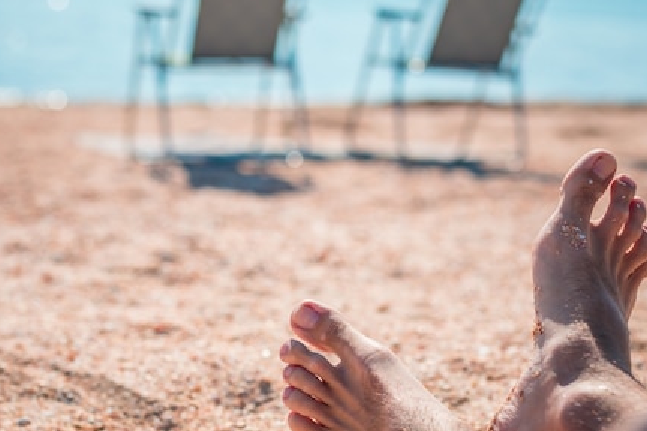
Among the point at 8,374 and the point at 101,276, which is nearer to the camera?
the point at 8,374

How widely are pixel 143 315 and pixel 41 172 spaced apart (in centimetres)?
210

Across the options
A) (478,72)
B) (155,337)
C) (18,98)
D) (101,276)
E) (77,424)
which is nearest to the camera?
(77,424)

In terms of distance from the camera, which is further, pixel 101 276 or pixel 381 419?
pixel 101 276

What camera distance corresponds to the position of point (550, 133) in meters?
6.07

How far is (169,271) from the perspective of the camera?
266cm

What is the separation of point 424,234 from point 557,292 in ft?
5.72

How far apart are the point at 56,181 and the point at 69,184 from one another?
0.10 m

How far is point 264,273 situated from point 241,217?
75 cm

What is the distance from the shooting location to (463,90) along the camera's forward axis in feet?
39.1

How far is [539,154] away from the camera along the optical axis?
16.7ft

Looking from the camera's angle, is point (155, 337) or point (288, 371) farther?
point (155, 337)

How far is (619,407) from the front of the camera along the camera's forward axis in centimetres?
113

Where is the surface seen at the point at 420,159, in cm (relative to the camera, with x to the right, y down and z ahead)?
(54, -32, 477)

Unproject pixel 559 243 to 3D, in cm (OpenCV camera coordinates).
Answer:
(43, 5, 156)

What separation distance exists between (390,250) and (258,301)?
0.71 metres

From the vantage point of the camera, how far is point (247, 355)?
197 centimetres

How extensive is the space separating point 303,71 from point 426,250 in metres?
11.1

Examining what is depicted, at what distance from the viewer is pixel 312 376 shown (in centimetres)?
144

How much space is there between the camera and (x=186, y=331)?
212cm

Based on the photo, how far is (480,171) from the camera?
449 centimetres

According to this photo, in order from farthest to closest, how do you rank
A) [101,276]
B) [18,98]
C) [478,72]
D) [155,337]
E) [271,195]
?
1. [18,98]
2. [478,72]
3. [271,195]
4. [101,276]
5. [155,337]

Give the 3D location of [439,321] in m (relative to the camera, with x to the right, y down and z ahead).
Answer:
(0.30, 0.28, 2.23)
